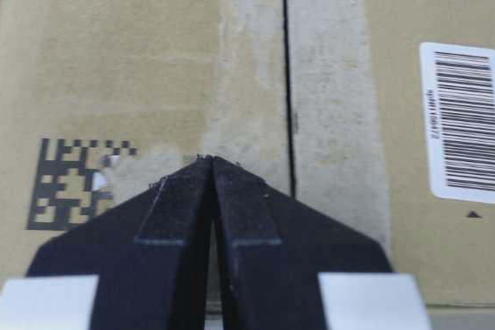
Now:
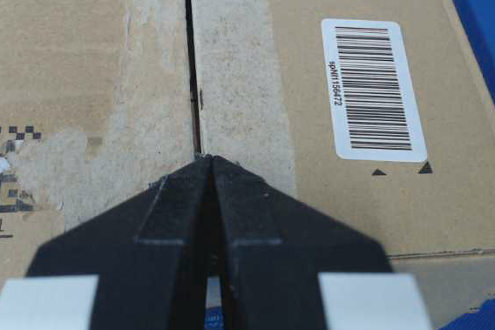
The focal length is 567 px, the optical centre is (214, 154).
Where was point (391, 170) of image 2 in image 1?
[487, 213]
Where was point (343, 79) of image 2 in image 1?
[441, 110]
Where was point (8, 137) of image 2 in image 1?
[105, 151]
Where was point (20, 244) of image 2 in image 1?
hidden
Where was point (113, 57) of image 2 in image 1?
[208, 71]
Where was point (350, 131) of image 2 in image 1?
[447, 168]
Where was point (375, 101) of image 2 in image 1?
[475, 136]
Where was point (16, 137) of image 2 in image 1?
[113, 152]
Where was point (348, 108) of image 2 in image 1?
[445, 142]
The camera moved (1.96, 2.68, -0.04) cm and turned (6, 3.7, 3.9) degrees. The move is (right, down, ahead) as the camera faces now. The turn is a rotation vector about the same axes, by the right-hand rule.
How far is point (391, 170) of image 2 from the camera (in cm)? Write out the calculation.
Same point in image 1: (487, 213)
Lens distortion: small
Without the rotation = (487, 213) rotated by (-6, -3.7, -3.9) degrees = (452, 254)
Disparity in y = 254 - 170 = 84 px
Pixels from centre = 254 - 154 = 100 px
Depth = (focal length · move down - pixels from centre · move ahead) / disparity = (567 · 2.68 - 100 · (-0.04)) / 84 = (1519.56 - (-4)) / 84 = 1523.56 / 84 = 18.1 cm
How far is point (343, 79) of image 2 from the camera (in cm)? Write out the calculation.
Same point in image 1: (441, 110)
Lens distortion: small
Without the rotation = (441, 110) rotated by (-6, -3.7, -3.9) degrees = (397, 156)
Disparity in y = 156 - 79 = 77 px
Pixels from centre = 156 - 154 = 2 px
Depth = (focal length · move down - pixels from centre · move ahead) / disparity = (567 · 2.68 - 2 · (-0.04)) / 77 = (1519.56 - (-0.08)) / 77 = 1519.64 / 77 = 19.7 cm
